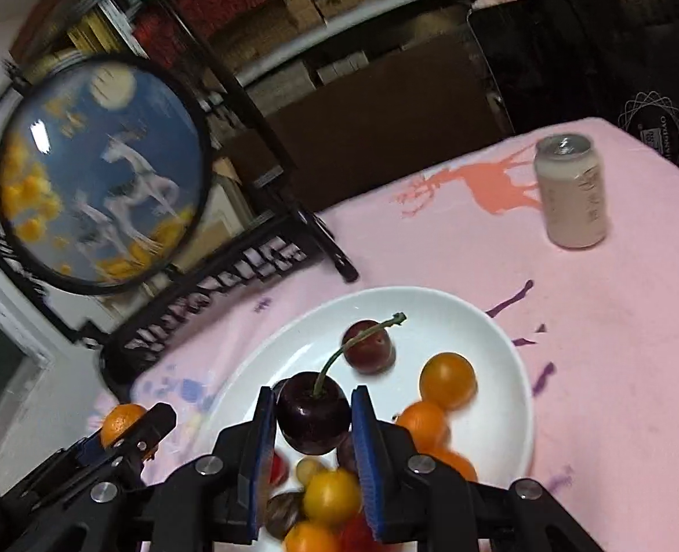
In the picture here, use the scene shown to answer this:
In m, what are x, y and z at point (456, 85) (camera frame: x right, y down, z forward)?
(0.336, -0.547, 0.877)

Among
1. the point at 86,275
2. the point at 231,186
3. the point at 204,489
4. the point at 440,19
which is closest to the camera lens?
the point at 204,489

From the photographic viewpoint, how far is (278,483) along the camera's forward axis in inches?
9.14

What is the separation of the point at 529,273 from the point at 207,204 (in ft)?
1.170

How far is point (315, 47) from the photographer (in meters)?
0.956

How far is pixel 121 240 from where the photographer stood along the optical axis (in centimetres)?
38.2

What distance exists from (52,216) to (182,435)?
0.315 metres

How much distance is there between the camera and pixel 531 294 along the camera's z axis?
0.864 ft

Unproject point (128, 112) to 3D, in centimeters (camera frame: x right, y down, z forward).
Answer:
(-23.6, -19.4, 32.7)

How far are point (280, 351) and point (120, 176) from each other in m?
0.279

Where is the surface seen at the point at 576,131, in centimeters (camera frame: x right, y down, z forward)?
(34.2, -21.4, 40.2)

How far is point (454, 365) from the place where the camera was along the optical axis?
21.1cm

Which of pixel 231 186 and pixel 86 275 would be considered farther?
pixel 231 186

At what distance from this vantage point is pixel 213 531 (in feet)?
0.197

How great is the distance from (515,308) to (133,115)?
0.435 meters

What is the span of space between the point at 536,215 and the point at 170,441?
0.465m

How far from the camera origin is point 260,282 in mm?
499

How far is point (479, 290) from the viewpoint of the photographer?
29.6 centimetres

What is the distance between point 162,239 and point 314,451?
369 millimetres

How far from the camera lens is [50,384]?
95.5 cm

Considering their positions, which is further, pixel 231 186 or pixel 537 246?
pixel 231 186

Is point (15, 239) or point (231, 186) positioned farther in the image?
point (231, 186)

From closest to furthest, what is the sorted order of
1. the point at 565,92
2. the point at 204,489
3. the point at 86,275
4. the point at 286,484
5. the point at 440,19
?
the point at 204,489 → the point at 286,484 → the point at 86,275 → the point at 565,92 → the point at 440,19
